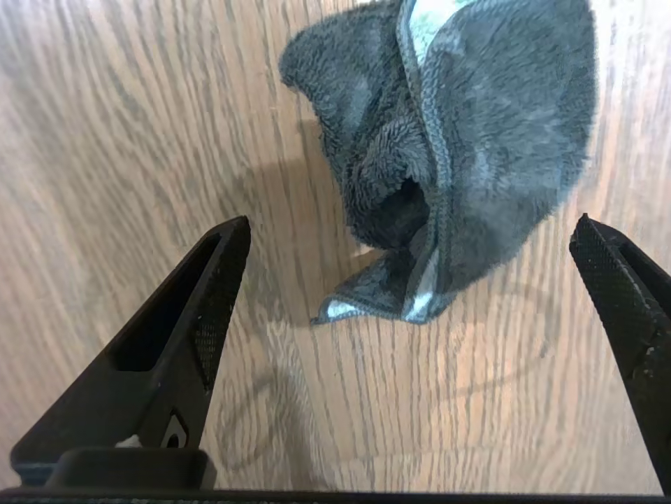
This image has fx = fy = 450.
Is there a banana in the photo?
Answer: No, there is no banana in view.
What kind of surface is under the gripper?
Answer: It is a light brown surface with a wood grain.
Is it the point at (239, 344) or the point at (85, 69) that's farther from the camera?
Answer: The point at (239, 344)
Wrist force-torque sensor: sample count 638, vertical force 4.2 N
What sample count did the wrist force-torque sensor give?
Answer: 638 samples
the depth at the cloth at (446, 146)? Round it.
Answer: ~15 cm
What depth does the camera see the point at (608, 398) at? Round it.
Answer: ~26 cm
Depth reading at the point at (33, 133)? Round it.
Answer: ~22 cm
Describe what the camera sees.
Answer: A crumpled dark grey, fluffy cloth with a lighter edge lies on a wood-grain surface. Black gripper fingers reach in from the left and right sides of the view.
